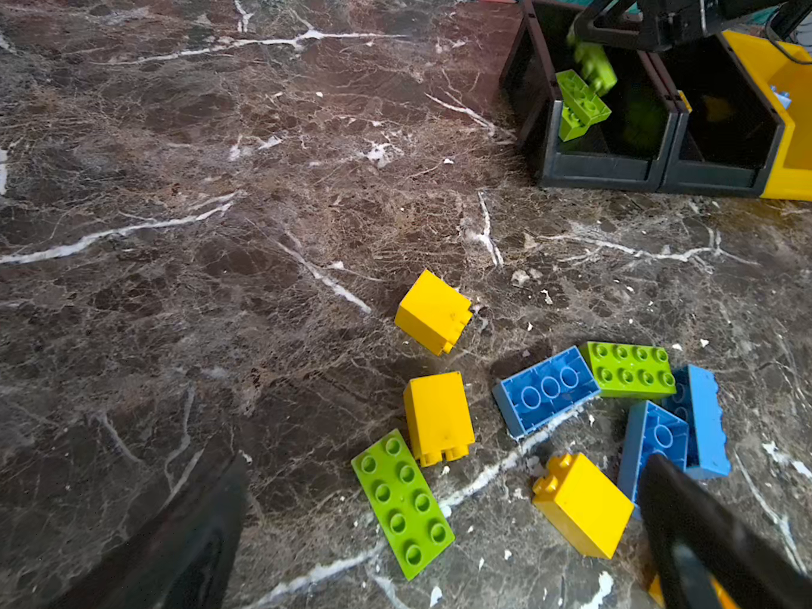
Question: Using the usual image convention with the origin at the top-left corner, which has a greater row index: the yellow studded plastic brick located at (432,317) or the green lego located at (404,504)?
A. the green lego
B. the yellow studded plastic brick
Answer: A. the green lego

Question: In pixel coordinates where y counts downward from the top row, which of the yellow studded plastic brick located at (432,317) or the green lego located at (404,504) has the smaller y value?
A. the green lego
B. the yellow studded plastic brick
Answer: B. the yellow studded plastic brick

